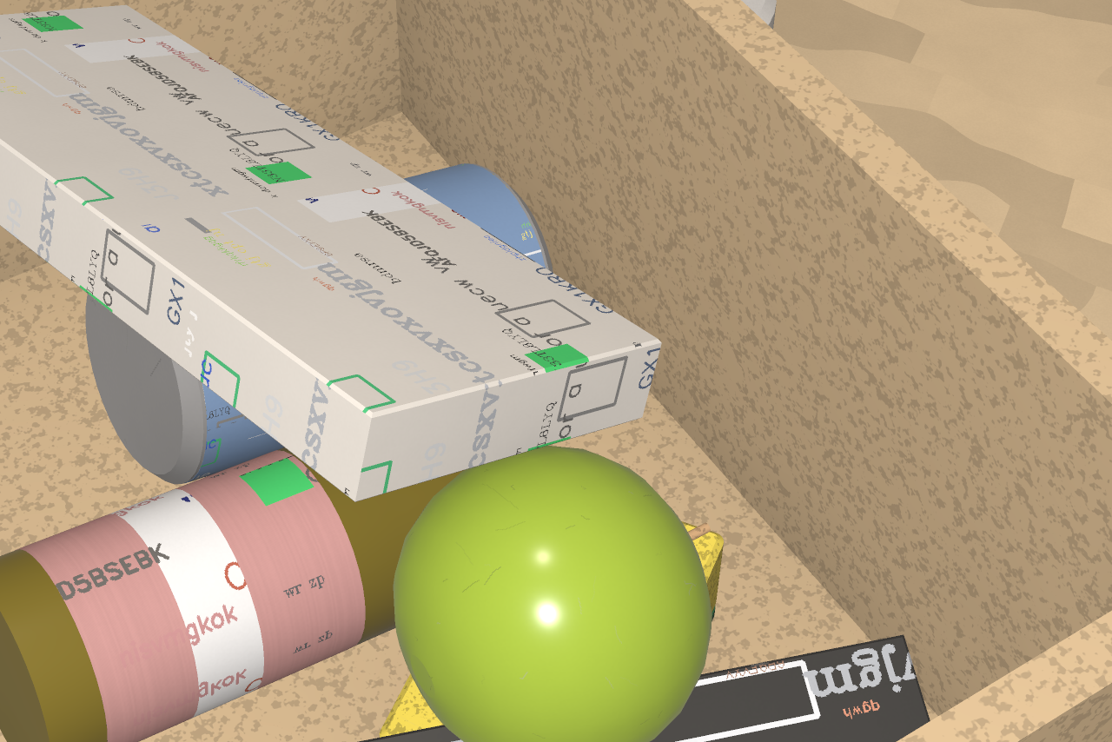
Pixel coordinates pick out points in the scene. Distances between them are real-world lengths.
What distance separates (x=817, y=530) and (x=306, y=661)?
0.547 ft

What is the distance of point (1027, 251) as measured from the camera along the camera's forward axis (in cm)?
75.8

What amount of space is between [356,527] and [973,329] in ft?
0.551

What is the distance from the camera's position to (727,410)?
0.665 meters

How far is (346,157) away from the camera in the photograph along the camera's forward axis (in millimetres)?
580

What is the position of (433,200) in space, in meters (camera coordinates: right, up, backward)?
(-0.032, 0.045, -0.566)

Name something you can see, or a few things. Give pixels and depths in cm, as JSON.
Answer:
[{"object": "bottle", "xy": [194, 599], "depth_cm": 54.2}]

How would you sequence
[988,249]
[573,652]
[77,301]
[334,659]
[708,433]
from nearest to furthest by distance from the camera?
[573,652] → [988,249] → [334,659] → [708,433] → [77,301]

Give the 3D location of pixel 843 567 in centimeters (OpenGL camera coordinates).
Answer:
(8.6, -5.9, -64.2)

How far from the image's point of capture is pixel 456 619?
1.567 ft

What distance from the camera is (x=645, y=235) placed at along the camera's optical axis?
66.3 cm

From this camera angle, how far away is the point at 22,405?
70.2cm

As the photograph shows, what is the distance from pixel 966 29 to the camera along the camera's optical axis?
2.740ft

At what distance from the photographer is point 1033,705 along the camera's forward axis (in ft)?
1.438

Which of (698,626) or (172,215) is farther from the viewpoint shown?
(172,215)

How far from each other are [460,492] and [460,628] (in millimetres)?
34

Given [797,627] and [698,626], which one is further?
[797,627]
